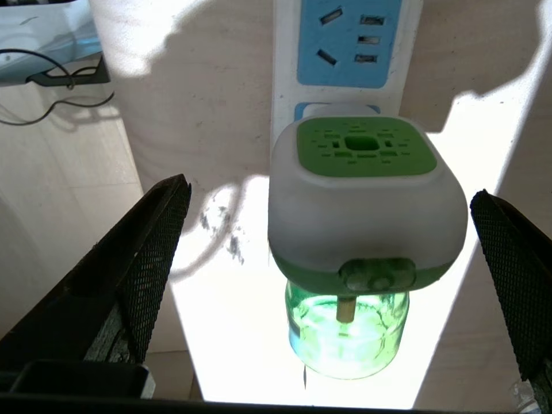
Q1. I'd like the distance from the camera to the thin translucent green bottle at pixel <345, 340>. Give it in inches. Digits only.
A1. 5.0

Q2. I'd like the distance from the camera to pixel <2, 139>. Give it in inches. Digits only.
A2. 45.0

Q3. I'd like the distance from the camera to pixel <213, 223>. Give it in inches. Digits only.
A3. 8.6

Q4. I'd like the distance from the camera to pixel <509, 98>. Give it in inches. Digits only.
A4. 6.8

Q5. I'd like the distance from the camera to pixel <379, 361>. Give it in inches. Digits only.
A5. 5.2

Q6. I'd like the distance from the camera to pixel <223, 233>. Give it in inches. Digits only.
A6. 8.8

